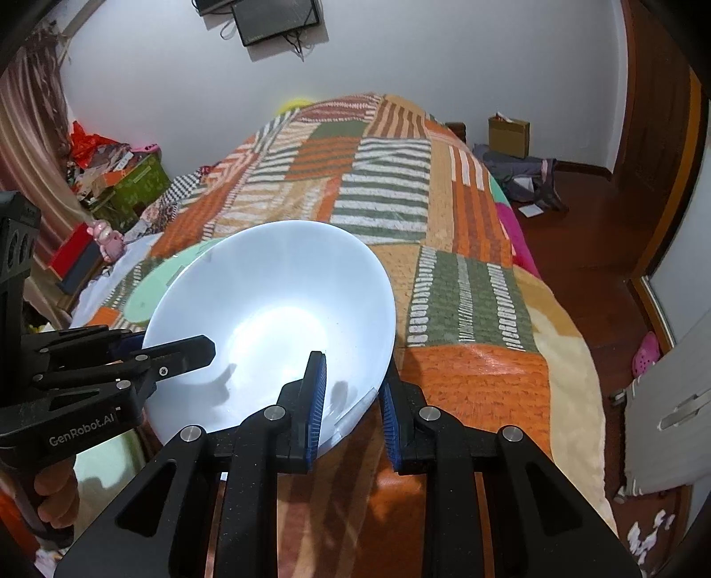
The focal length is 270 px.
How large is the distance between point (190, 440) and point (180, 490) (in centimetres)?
1.9

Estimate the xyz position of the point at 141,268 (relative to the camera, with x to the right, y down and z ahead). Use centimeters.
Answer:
(-36.4, -4.8, 38.6)

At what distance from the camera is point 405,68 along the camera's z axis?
3.322 feet

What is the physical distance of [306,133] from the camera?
0.492 metres

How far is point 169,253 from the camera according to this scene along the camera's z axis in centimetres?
39.0

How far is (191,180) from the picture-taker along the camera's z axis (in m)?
0.892

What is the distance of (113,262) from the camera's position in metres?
0.814

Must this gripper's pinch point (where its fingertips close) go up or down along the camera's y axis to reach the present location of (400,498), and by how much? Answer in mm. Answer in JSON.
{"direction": "down", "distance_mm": 71}

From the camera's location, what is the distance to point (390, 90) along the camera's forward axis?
1119 mm

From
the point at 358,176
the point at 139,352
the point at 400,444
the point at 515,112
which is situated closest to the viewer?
the point at 400,444

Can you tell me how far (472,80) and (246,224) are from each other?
1441 mm

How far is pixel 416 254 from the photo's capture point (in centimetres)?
25.6

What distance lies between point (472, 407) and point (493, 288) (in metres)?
0.121

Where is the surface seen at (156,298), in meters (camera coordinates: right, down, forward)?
(-0.230, 0.003, 0.272)

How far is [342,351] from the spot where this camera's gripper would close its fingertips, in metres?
0.022

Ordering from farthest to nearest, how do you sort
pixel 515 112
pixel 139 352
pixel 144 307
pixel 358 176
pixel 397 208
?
pixel 515 112, pixel 358 176, pixel 397 208, pixel 144 307, pixel 139 352

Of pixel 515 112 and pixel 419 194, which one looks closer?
pixel 419 194

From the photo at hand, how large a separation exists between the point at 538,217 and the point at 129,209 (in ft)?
7.239

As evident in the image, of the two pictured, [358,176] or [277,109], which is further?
[277,109]

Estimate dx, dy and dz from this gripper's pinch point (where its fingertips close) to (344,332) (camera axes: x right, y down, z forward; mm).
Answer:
(-3, -15, 25)

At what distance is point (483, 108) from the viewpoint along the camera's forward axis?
1122 mm

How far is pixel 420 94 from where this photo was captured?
1120 millimetres

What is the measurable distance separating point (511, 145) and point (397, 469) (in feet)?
4.728

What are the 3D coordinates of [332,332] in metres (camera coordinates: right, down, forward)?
(-0.009, 0.022, 0.160)

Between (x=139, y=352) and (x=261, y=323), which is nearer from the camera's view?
(x=139, y=352)

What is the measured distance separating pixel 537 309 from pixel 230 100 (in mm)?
1668

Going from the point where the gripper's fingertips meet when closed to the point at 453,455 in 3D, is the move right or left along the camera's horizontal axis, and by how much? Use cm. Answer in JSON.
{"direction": "right", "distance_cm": 2.6}
